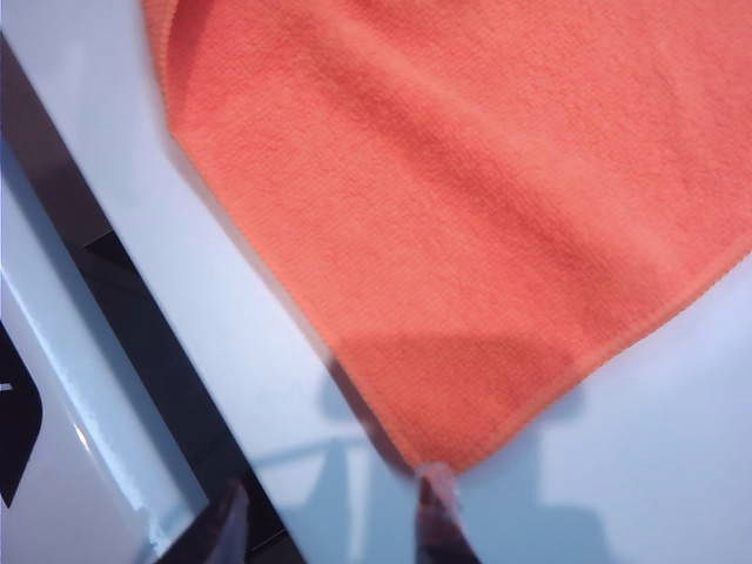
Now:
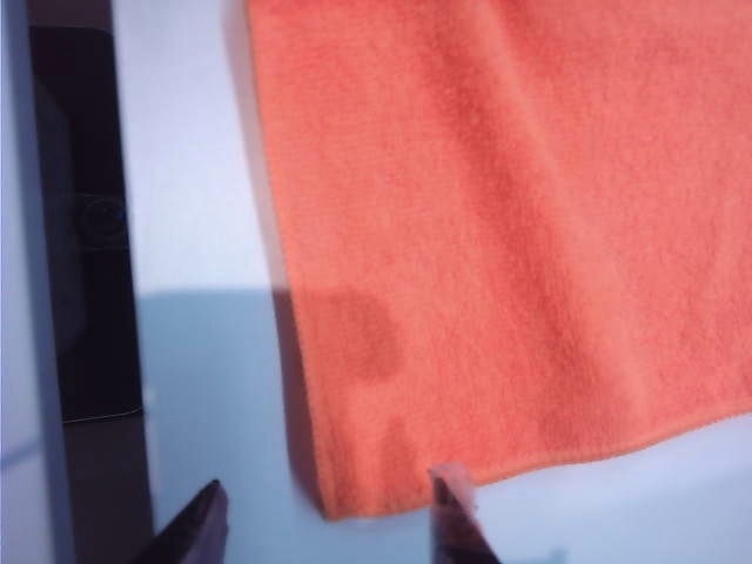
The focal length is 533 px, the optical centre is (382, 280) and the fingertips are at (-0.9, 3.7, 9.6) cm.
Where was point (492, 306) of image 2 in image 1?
[483, 248]
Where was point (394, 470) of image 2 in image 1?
[463, 421]
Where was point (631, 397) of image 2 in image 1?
[653, 260]
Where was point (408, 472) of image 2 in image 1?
[477, 418]
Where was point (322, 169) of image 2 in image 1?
[288, 217]
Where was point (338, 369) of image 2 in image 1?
[377, 361]
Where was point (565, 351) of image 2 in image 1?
[566, 252]
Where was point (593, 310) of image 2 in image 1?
[572, 204]
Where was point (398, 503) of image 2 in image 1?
[480, 447]
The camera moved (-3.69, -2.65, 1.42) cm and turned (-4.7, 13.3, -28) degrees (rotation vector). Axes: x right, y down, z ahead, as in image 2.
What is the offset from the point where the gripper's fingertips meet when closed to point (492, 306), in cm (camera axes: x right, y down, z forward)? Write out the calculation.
In image 1: (483, 248)
Lens distortion: small
With the camera's turn undone = (483, 248) rotated by (4.7, -13.3, 28) degrees = (377, 228)
Parallax in x = 377 − 492 = -115 px
Pixels from centre = 377 − 382 = -5 px
Depth = (focal length × move right − pixels from centre × move ahead) ÷ parallax = (533 × (-3.69) − (-5) × 1.42) ÷ (-115) = (-1966.77 − (-7.1)) ÷ (-115) = -1959.67 ÷ (-115) = 17.0 cm
Right of the camera = (x − centre x) × depth ÷ focal length = (492 − 382) × 17.0 ÷ 533 = 3.5 cm
Down from the camera = (y − centre y) × depth ÷ focal length = (306 − 280) × 17.0 ÷ 533 = 0.8 cm
Offset = (right, down, depth) − fingertips = (3.5, 0.8, 17.0) − (-0.9, 3.7, 9.6) = (4.4, -2.9, 7.4) cm
Between the fingers? no
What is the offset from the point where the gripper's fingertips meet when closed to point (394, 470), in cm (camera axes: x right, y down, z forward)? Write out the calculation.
In image 1: (463, 421)
Lens distortion: small
With the camera's turn undone = (463, 421) rotated by (4.7, -13.3, 28) degrees = (279, 369)
Parallax in x = 279 − 394 = -115 px
Pixels from centre = 279 − 382 = -103 px
Depth = (focal length × move right − pixels from centre × move ahead) ÷ parallax = (533 × (-3.69) − (-103) × 1.42) ÷ (-115) = (-1966.77 − (-146.26)) ÷ (-115) = -1820.51 ÷ (-115) = 15.8 cm
Right of the camera = (x − centre x) × depth ÷ focal length = (394 − 382) × 15.8 ÷ 533 = 0.4 cm
Down from the camera = (y − centre y) × depth ÷ focal length = (470 − 280) × 15.8 ÷ 533 = 5.6 cm
Offset = (right, down, depth) − fingertips = (0.4, 5.6, 15.8) − (-0.9, 3.7, 9.6) = (1.3, 1.9, 6.2) cm
Between the fingers? no
